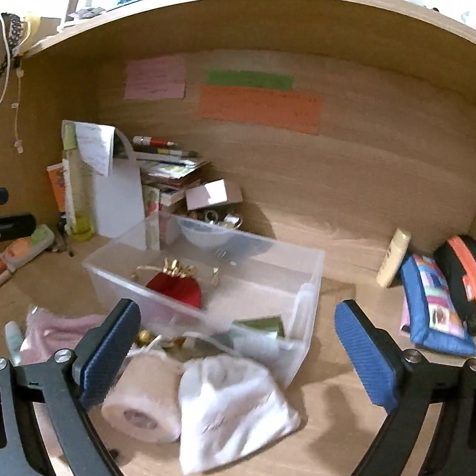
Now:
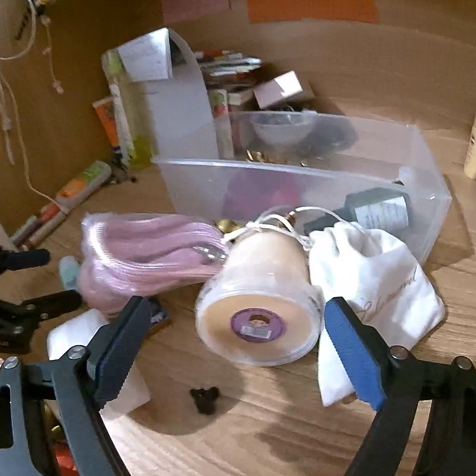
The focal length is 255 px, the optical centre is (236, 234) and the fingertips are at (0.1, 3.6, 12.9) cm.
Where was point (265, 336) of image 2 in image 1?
[144, 426]
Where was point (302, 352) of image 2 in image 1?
[171, 440]
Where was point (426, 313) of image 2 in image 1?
[275, 426]
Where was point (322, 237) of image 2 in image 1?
[192, 367]
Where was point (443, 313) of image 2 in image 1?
[298, 423]
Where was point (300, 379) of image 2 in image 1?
[172, 454]
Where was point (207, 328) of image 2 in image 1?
[108, 415]
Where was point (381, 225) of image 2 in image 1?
[254, 353]
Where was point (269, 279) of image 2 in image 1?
[146, 397]
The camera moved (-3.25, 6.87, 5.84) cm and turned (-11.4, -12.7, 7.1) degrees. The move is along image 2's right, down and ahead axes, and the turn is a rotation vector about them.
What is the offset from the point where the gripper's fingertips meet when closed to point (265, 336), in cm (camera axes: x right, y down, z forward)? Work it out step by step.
Same point in image 1: (144, 426)
Lens distortion: too large to triangulate
Estimated depth ≈ 12.5 cm
Right of the camera ≈ 1.5 cm
Down from the camera ≈ 5.3 cm
Offset = (right, down, depth) − fingertips = (1.5, 5.3, 12.5) − (0.1, 3.6, 12.9) = (1.4, 1.7, -0.4) cm
Would closing now pinch that exact spot? maybe
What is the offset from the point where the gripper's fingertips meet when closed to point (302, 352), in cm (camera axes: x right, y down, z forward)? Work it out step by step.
Same point in image 1: (171, 440)
Lens distortion: too large to triangulate
Estimated depth ≈ 12.7 cm
Right of the camera ≈ 3.7 cm
Down from the camera ≈ 6.6 cm
Offset = (right, down, depth) − fingertips = (3.7, 6.6, 12.7) − (0.1, 3.6, 12.9) = (3.6, 3.0, -0.2) cm
Would closing now pinch that exact spot? no
